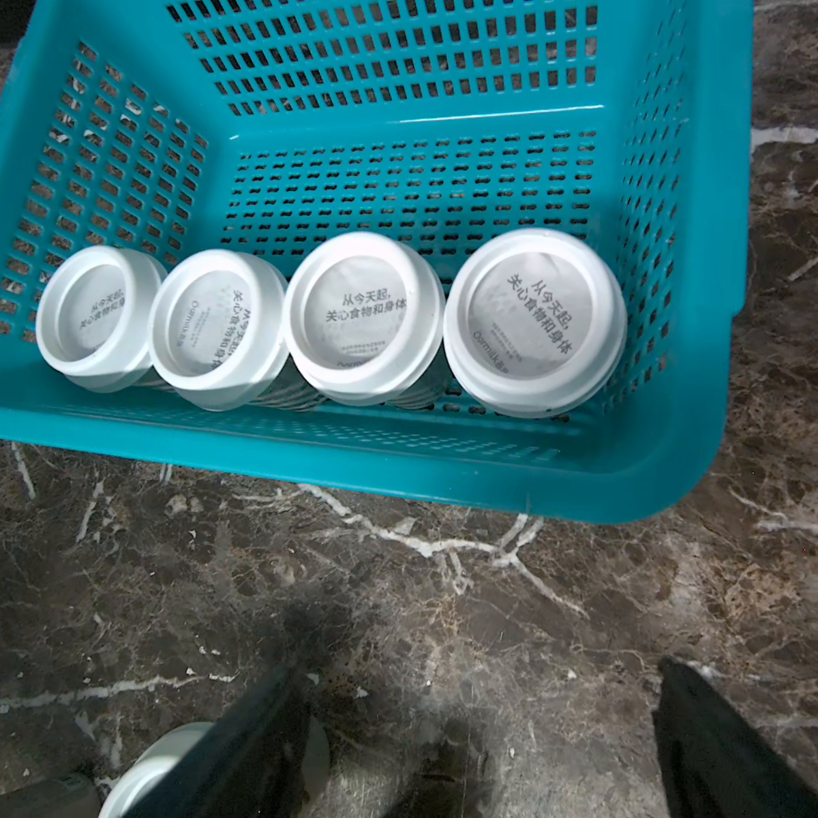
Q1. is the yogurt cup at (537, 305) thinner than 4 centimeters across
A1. Nope

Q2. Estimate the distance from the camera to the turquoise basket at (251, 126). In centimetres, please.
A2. ~33.0 centimeters

